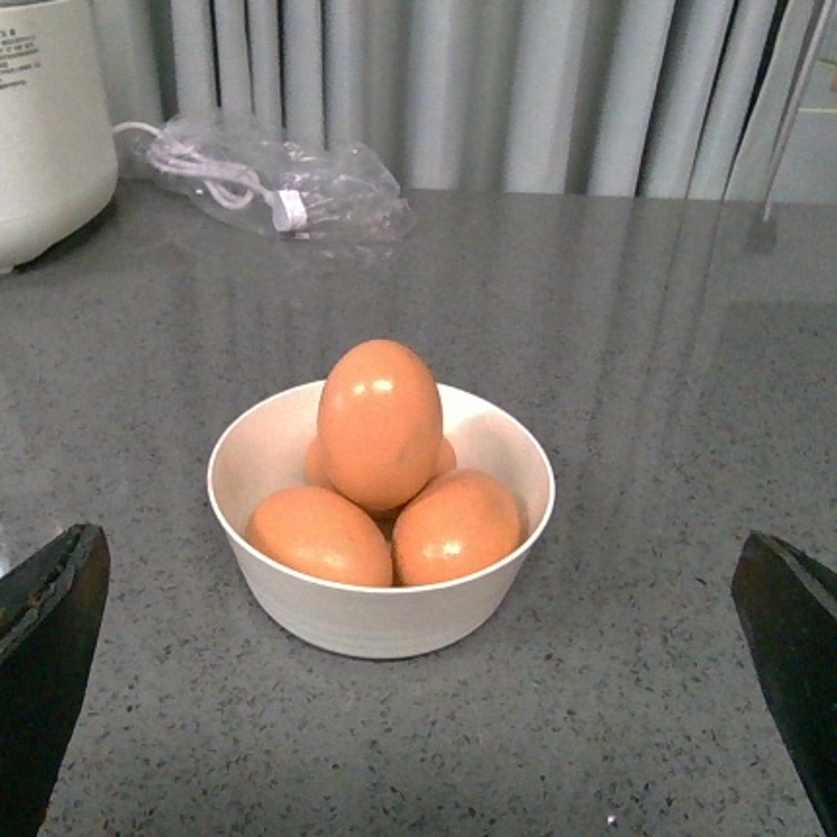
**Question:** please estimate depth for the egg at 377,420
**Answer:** 24.9 cm

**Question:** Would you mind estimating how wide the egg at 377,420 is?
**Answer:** 4.2 cm

